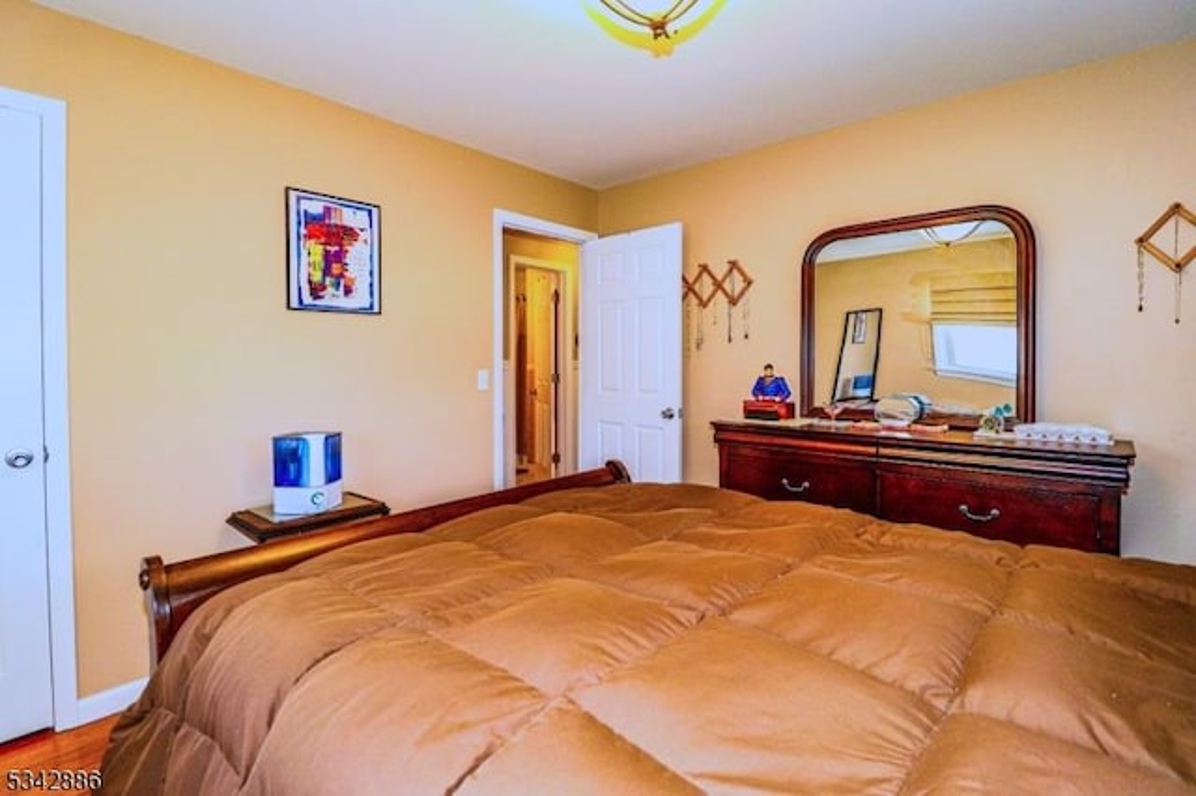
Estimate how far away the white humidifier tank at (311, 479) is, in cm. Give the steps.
Edges: (307, 432), (307, 515)
Physical size ~ 33.3 cm
Size in pixels = 515 - 432 = 83 px
Focal length ~ 600 px
Distance = focal length * physical size / size in pixels = 600 * 33.3 / 83 = 240.7 cm
